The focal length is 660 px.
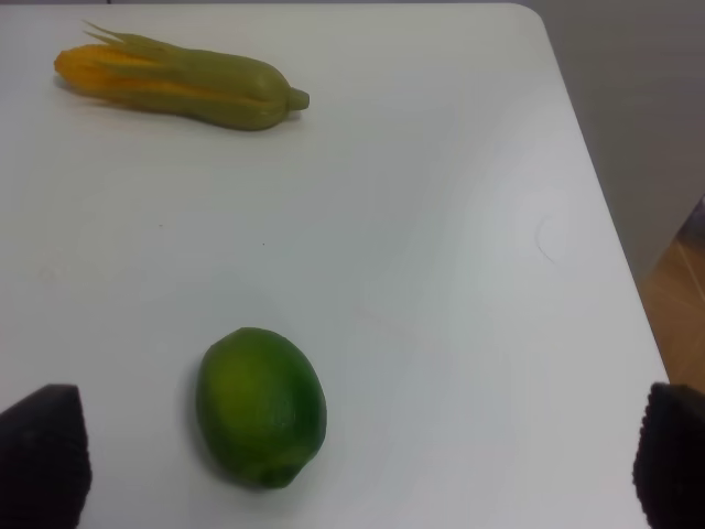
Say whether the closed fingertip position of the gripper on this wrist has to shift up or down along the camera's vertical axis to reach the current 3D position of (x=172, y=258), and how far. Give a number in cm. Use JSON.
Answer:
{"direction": "up", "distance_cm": 3.7}

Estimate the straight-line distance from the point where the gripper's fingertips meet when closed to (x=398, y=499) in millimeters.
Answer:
231

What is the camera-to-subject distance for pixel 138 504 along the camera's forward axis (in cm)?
33.3

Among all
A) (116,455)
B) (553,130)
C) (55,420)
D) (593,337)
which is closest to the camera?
(55,420)

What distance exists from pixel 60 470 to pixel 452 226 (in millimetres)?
361

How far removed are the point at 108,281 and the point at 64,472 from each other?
0.323 metres

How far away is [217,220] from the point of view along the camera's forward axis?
447 mm

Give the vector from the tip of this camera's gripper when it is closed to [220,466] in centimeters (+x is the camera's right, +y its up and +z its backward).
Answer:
(-7.1, -7.1, -22.4)

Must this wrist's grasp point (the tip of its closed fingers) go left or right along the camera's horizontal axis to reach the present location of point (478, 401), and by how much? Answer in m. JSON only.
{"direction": "right", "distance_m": 0.066}

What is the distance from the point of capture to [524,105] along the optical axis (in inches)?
20.41

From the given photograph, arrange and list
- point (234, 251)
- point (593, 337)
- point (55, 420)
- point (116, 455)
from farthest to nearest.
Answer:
point (234, 251), point (593, 337), point (116, 455), point (55, 420)

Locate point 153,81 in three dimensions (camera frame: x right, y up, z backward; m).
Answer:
(-0.140, 0.134, -0.476)

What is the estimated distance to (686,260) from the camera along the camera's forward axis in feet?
4.355

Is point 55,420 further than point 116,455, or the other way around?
point 116,455

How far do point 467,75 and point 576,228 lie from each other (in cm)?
17.3

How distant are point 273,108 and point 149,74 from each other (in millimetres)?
90

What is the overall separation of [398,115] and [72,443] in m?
0.436

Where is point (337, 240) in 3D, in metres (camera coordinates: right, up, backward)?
(-0.008, 0.018, -0.438)

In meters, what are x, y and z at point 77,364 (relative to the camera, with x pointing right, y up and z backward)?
(-0.154, -0.054, -0.380)

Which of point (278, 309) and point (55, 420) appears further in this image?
point (278, 309)

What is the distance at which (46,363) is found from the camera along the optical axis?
0.380 metres

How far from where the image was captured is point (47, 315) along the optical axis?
0.398 metres

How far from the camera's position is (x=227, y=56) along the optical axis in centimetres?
48.1

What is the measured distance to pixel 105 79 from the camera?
0.481 metres

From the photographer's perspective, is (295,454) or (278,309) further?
(278,309)

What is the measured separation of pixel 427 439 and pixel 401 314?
0.262ft

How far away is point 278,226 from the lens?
0.445m
